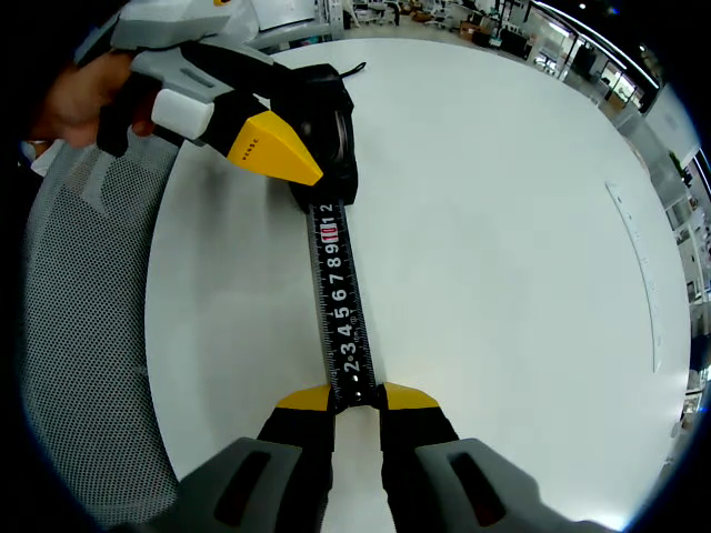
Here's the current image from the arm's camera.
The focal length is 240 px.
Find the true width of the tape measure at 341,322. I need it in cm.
2.3 centimeters.
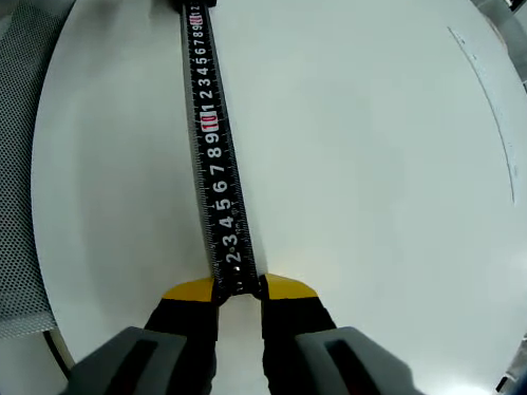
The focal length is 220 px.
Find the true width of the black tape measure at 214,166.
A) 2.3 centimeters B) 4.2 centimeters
A)
